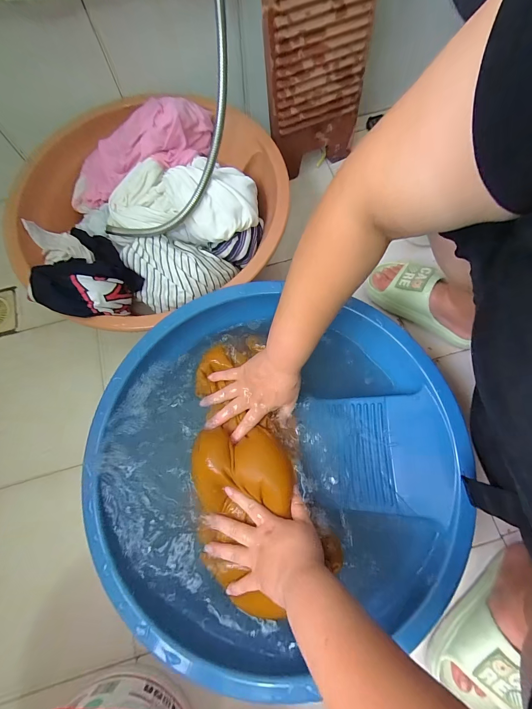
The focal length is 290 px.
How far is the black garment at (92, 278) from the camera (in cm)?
48.3
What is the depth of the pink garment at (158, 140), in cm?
55.7
